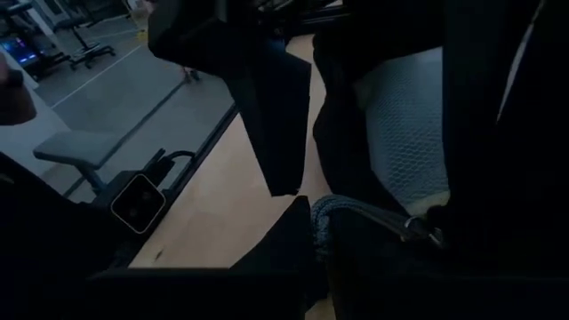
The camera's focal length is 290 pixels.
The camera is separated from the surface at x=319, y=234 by 9 cm.
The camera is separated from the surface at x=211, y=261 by 23 cm.
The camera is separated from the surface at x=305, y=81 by 13 cm.
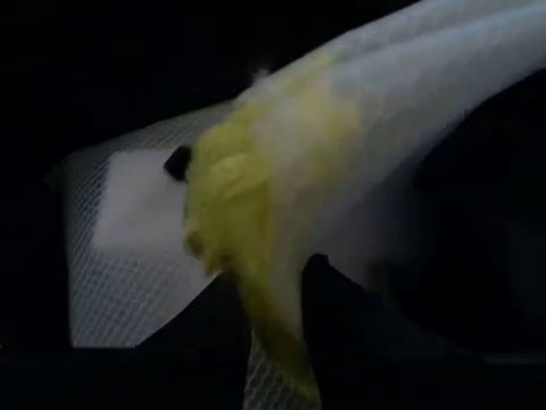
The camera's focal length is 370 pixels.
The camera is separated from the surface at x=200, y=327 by 6 cm.
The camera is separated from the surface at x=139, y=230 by 14 cm.
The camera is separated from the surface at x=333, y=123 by 9 cm.
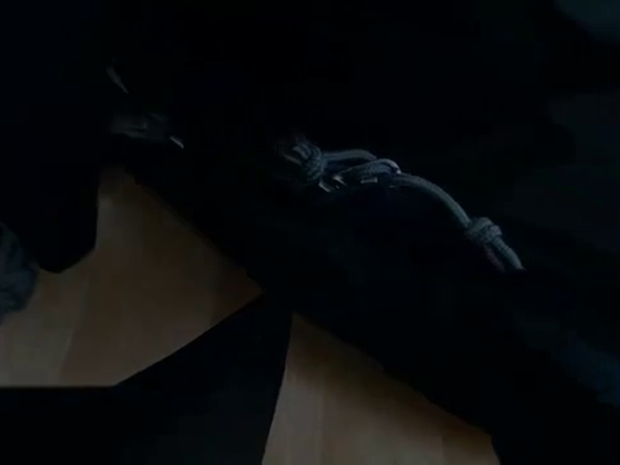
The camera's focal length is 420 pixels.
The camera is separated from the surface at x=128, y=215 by 15 cm.
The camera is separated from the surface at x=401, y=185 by 13 cm.
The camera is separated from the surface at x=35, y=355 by 13 cm.
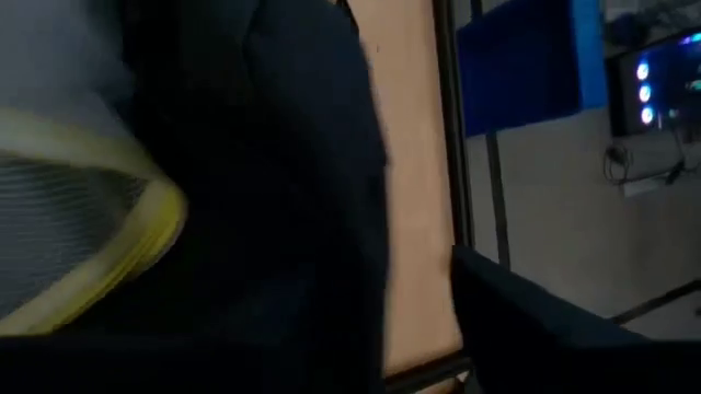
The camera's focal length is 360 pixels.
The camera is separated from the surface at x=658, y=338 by 238 cm.
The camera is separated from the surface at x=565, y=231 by 200 cm.
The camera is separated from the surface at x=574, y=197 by 203 cm.
